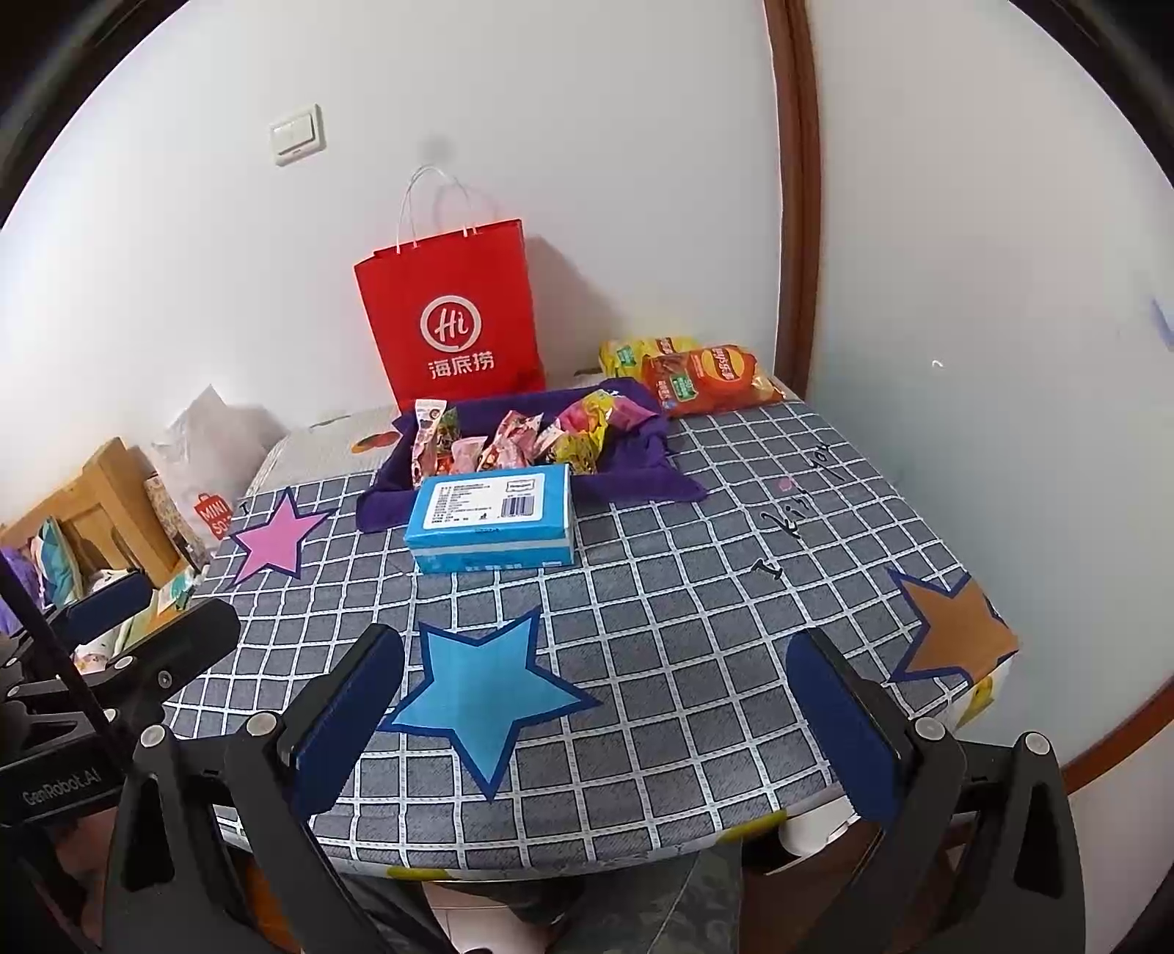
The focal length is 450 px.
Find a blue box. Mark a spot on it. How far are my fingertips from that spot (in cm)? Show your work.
Where the fingertips would meet: pixel (599, 624), depth ~ 12.9 cm
Blue box: pixel (491, 518), depth ~ 40.2 cm
Forward = object depth - fingertip depth = 40.2 - 12.9 = 27.3 cm
Right of the fingertips ~ -9.5 cm
Down from the fingertips ~ -1.9 cm
Straight-line distance = sqrt(forward**2 + right**2 + down**2) = sqrt(27.3**2 + (-9.5)**2 + (-1.9)**2) = 29.0 cm
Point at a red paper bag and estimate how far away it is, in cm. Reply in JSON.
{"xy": [450, 310], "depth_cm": 54.5}
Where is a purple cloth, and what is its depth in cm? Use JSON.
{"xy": [637, 472], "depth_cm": 46.9}
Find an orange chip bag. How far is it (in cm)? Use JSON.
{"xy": [706, 379], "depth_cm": 60.0}
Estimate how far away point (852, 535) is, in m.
0.41
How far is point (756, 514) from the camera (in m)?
0.45
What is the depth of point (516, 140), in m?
0.51
